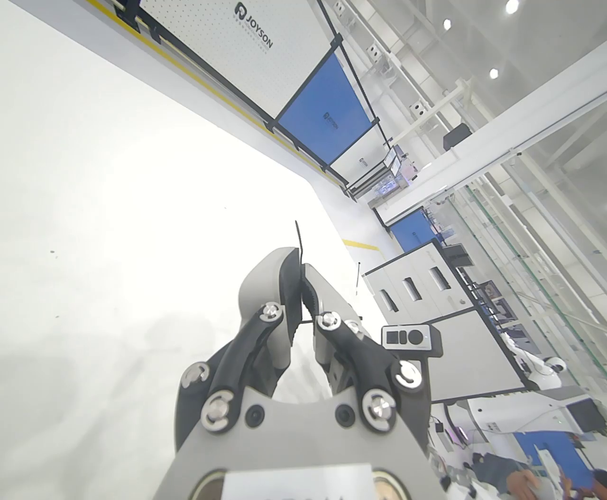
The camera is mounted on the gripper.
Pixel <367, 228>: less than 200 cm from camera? no
